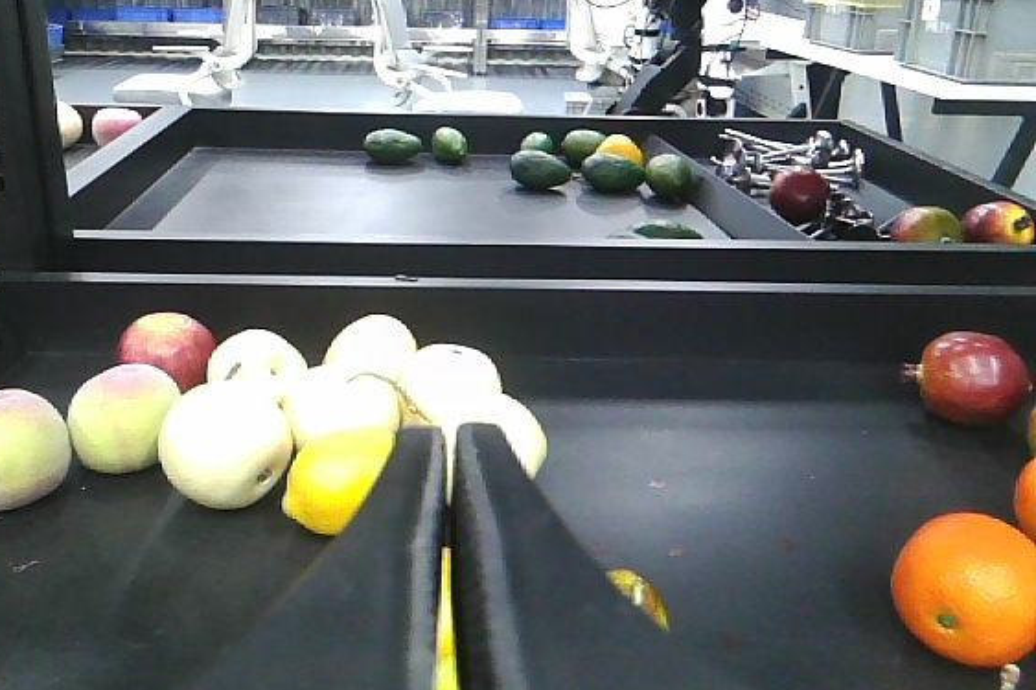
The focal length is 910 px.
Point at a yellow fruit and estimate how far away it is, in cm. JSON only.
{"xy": [333, 471], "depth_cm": 56.2}
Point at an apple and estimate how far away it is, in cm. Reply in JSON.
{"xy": [8, 448], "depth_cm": 58.7}
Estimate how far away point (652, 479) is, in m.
0.66
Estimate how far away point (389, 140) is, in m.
1.49
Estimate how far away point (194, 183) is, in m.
1.36
